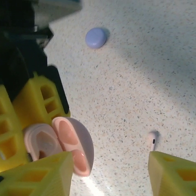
Of the round purple case at (x=96, y=37) and pixel (x=8, y=26), the camera is closer to pixel (x=8, y=26).
The additional distance from the camera to pixel (x=176, y=106), beyond pixel (x=167, y=163), is 20.1 centimetres.
Pixel (x=5, y=164) is at a depth of 9.0 centimetres.
The photo places pixel (x=71, y=20) at a depth of 42.7 centimetres.
A straight line from the round purple case at (x=96, y=37) to pixel (x=176, y=106) would be 21.9 centimetres long.
From where the picture was taken, pixel (x=128, y=179) is about 27.2 centimetres away.
The distance from the camera to pixel (x=142, y=150) is 27.5 centimetres.
